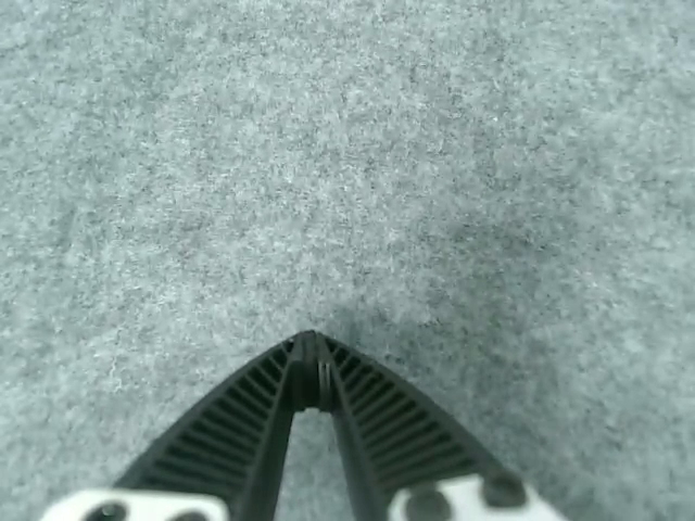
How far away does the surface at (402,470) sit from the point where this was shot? The depth is 8.2 cm.
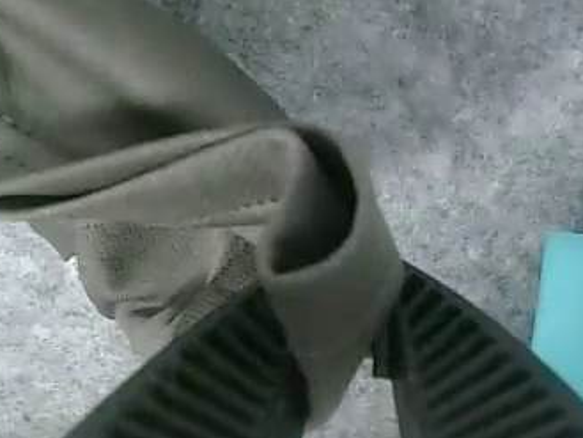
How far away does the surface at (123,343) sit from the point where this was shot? The depth is 26.0 cm.
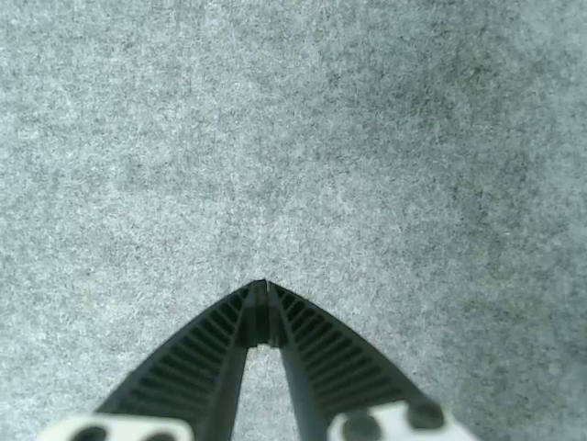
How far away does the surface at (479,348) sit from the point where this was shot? The depth is 23.6 cm.
